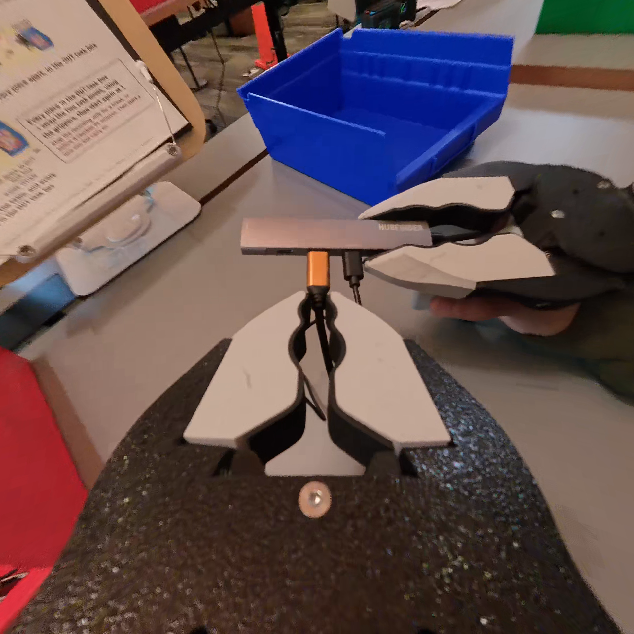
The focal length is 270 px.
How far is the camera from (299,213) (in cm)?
37.9

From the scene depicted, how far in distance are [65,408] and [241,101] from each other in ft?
9.886

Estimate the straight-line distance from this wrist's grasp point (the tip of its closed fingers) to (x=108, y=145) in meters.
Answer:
0.336

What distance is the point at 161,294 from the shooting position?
355mm

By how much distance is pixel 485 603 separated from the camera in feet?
0.125

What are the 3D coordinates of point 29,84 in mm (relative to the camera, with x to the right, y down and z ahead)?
(-282, -229, 261)

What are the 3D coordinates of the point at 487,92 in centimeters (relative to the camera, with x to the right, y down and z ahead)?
(21.5, -28.3, 33.6)

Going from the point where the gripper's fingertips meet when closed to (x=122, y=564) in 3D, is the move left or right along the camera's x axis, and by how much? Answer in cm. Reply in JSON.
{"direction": "left", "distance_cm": 3.0}

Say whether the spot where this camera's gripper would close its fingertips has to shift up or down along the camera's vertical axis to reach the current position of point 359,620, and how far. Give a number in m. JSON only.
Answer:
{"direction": "down", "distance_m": 0.053}

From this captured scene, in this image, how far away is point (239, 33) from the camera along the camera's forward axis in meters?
3.532

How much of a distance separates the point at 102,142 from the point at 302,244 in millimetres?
319

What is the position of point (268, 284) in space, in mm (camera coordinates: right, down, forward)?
(-59, -40, 323)

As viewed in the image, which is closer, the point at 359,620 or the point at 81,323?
the point at 359,620

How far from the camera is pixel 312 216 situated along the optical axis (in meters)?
0.370

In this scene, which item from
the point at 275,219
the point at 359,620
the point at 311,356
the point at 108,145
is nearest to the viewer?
the point at 359,620

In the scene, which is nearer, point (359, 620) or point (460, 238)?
point (359, 620)

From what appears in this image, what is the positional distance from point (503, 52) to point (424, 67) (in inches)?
3.96

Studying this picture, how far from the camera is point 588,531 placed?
16.4 cm

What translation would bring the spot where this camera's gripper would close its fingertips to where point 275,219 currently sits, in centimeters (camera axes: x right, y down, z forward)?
(-2.3, -4.3, 0.3)

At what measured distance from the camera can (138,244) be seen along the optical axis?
41.5 cm

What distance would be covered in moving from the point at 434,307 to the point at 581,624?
0.465 feet

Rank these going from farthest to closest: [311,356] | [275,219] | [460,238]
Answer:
[311,356] > [460,238] > [275,219]

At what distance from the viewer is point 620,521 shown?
163 mm

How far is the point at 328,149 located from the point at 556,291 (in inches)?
11.68

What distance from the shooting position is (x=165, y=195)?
47.5cm

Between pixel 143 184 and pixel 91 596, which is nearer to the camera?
pixel 91 596

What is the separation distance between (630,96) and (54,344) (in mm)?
830
